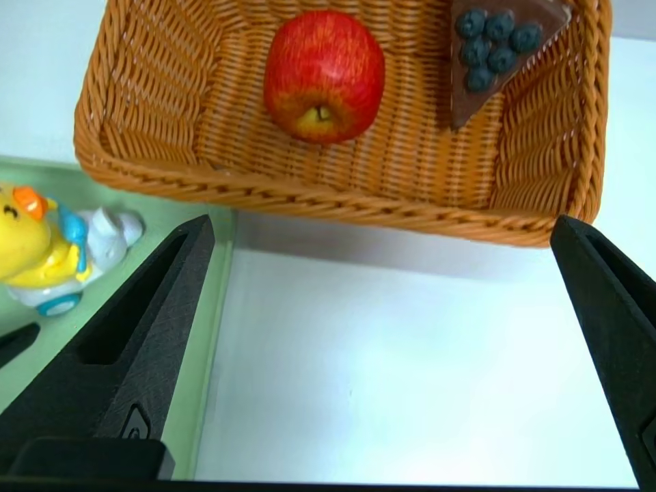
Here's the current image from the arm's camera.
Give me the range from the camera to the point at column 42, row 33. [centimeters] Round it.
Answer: 38 cm
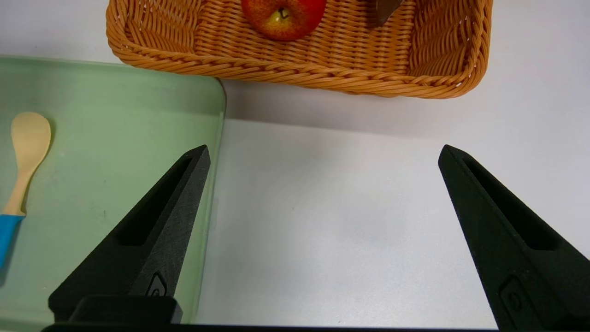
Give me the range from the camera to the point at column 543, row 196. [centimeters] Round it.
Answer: 29 cm
